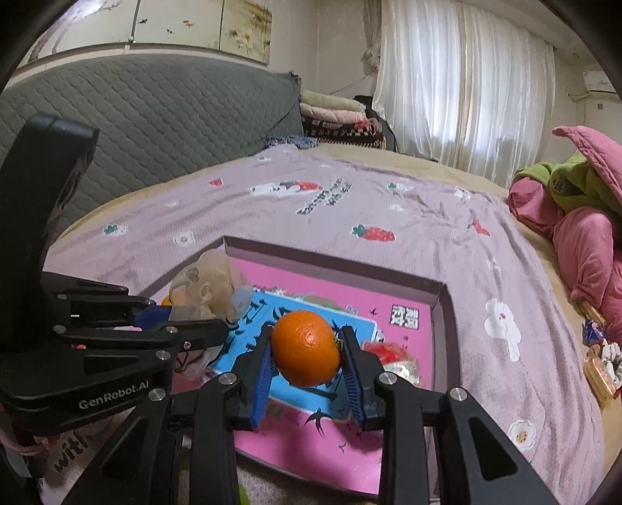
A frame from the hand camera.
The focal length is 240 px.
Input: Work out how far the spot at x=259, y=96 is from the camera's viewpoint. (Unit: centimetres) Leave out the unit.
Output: 107.9
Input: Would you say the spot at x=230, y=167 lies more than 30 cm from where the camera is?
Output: yes
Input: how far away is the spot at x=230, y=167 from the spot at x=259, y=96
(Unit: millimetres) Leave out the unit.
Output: 740
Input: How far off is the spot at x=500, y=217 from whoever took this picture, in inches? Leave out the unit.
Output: 19.1
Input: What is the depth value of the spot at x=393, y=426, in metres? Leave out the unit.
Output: 0.054
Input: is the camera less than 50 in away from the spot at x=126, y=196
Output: yes
